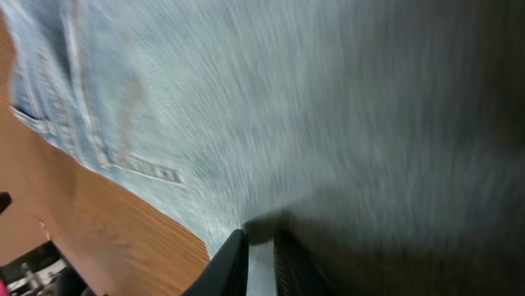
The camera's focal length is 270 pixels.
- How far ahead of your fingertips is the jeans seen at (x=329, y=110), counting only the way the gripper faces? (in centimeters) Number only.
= 1.4
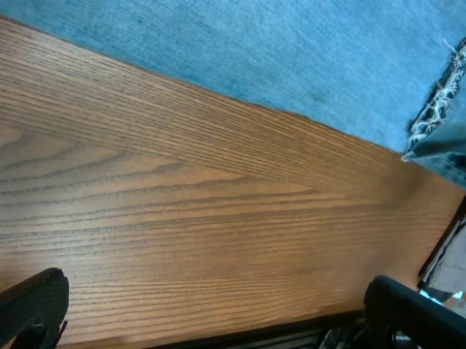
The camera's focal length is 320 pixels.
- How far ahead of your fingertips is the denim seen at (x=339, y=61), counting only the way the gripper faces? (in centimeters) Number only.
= 24.5
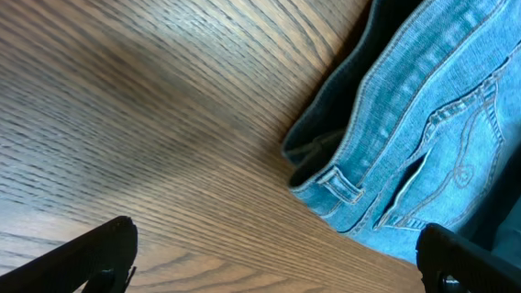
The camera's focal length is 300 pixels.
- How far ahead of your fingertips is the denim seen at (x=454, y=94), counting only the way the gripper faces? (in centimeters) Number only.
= 11.2
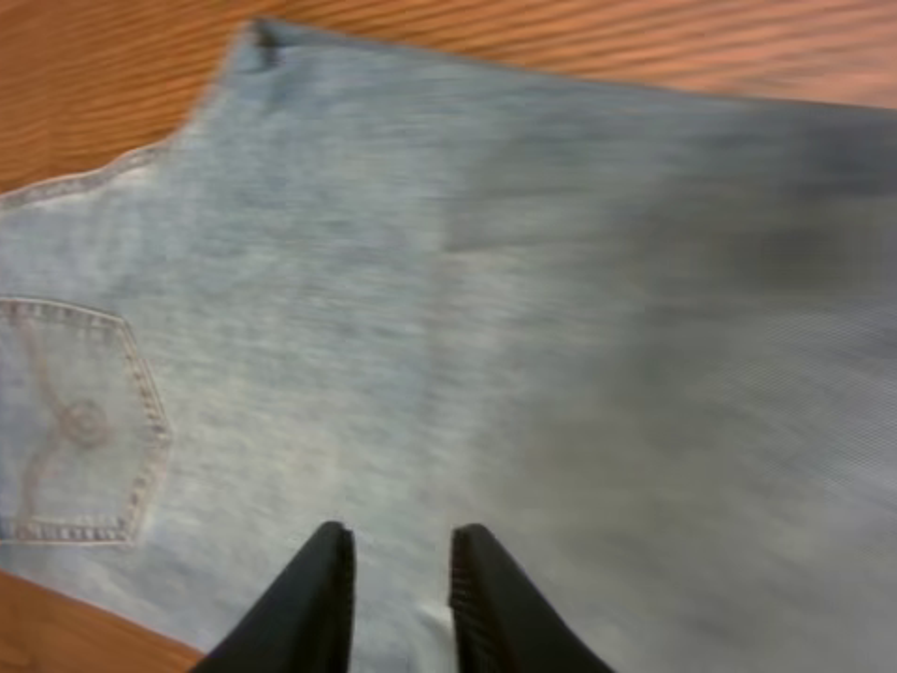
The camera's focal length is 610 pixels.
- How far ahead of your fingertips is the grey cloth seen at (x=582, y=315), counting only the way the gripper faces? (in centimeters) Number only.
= 10.6
